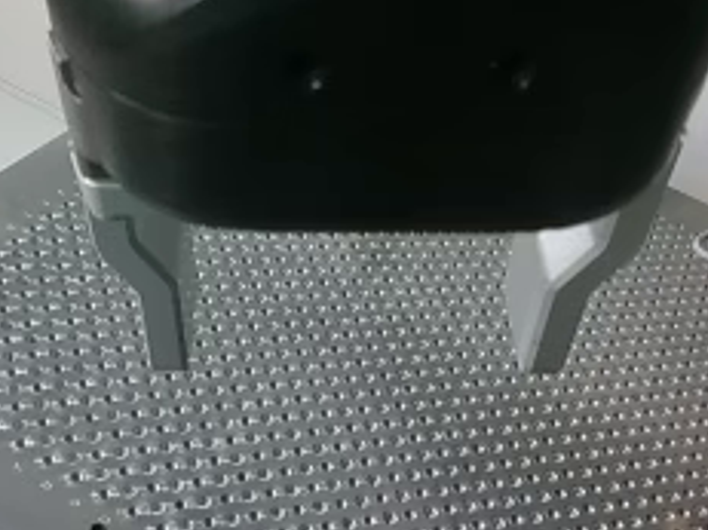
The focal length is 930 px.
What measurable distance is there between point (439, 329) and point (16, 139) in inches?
54.02

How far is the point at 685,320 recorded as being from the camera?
82.0cm

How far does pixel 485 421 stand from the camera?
26.05 inches

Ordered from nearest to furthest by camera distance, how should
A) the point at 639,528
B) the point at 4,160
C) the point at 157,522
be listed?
the point at 157,522
the point at 639,528
the point at 4,160

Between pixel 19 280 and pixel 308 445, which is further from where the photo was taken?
pixel 19 280

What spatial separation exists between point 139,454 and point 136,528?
0.172ft

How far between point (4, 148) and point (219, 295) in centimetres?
129.2

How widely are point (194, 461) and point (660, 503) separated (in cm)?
32.0

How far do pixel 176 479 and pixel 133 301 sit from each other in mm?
153

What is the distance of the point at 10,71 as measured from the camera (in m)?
1.875

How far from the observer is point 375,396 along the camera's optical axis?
0.649 metres

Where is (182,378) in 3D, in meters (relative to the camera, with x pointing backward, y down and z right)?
(-0.611, 0.075, -0.114)

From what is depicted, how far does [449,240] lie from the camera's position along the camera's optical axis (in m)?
0.815

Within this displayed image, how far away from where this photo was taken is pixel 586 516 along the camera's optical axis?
2.040 feet

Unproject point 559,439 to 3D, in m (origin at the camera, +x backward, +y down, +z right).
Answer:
(-0.668, 0.124, 0.145)

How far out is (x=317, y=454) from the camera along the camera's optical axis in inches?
23.47

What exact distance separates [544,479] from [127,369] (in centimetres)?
28.9

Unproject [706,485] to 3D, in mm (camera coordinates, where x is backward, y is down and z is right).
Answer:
(-675, 156, 248)

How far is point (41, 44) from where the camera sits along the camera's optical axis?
5.949 ft

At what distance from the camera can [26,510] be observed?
50.7 centimetres

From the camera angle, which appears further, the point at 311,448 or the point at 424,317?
the point at 424,317

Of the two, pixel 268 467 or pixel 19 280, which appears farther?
pixel 19 280

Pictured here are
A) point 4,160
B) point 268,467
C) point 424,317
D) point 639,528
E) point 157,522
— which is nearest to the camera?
point 157,522
